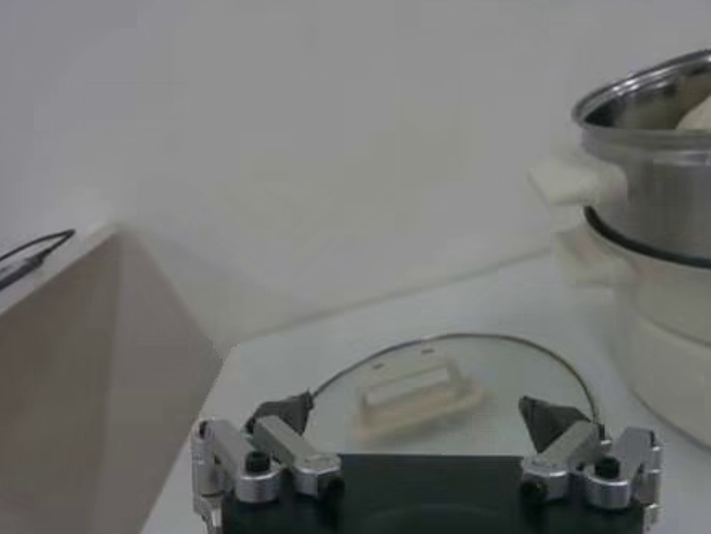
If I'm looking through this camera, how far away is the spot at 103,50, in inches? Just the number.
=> 24.1
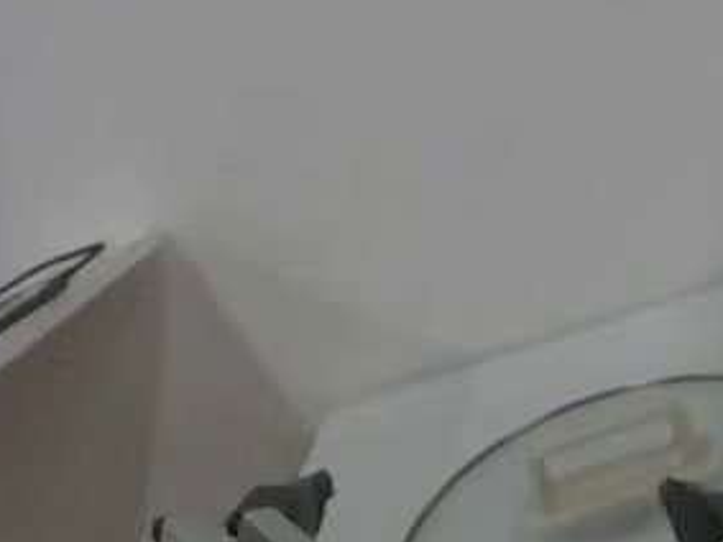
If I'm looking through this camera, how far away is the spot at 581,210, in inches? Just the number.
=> 26.1
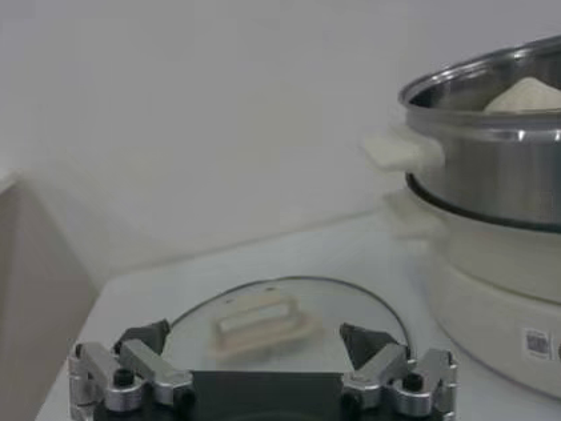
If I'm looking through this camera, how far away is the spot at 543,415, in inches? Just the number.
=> 13.2
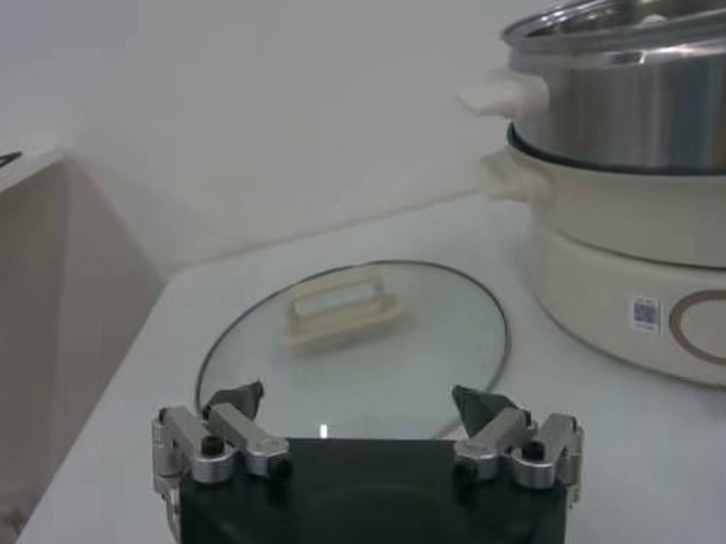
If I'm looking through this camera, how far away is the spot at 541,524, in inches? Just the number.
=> 5.1
